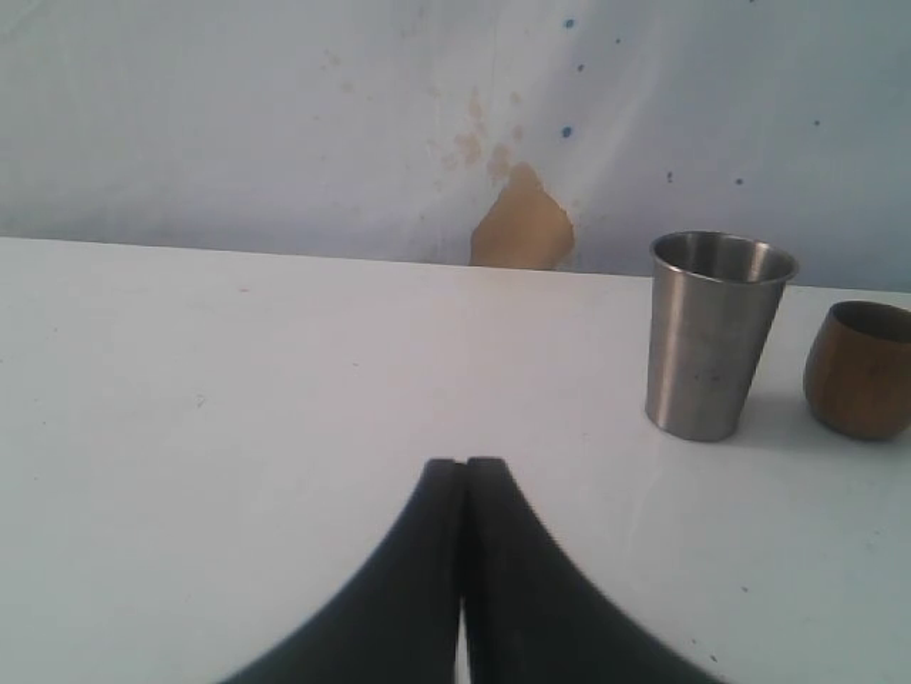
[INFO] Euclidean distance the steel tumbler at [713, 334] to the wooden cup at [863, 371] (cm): 10.6
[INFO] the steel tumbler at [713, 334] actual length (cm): 14.4
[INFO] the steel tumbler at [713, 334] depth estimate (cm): 43.6
